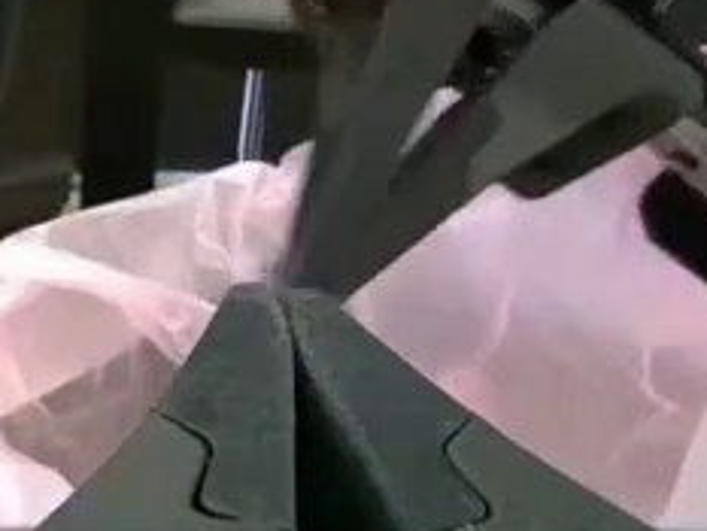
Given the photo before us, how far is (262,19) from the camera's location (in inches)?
34.40

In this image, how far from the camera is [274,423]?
0.075m

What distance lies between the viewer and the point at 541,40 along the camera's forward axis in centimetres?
18.9

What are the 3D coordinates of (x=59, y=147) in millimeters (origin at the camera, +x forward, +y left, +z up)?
(537, 167, 67)

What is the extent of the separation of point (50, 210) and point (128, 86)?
363 millimetres

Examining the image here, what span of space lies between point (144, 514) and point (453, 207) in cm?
13.1

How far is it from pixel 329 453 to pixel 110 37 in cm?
84.7

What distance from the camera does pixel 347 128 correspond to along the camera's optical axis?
0.587ft

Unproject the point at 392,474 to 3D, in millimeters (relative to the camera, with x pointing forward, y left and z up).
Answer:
(69, -2, -14)

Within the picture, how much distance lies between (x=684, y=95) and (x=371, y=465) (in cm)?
14.2

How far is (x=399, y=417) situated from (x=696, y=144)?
15.6 cm

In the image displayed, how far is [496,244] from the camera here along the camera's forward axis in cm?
23.4

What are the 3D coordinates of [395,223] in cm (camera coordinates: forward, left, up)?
(18.1, -0.7, 0.8)

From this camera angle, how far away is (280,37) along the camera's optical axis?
0.880 metres

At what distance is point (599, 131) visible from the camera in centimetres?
19.9

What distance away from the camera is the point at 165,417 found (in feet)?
0.245

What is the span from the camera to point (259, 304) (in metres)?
0.101
